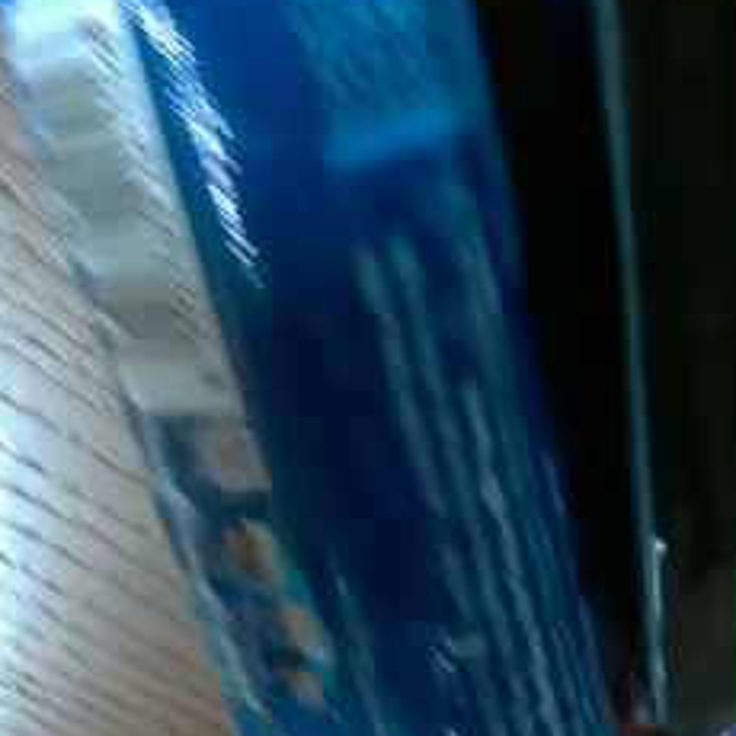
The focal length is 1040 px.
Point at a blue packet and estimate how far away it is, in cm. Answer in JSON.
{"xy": [241, 52], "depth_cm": 8.0}
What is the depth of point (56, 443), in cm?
13.2
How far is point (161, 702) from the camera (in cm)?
14.8
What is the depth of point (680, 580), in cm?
11.4
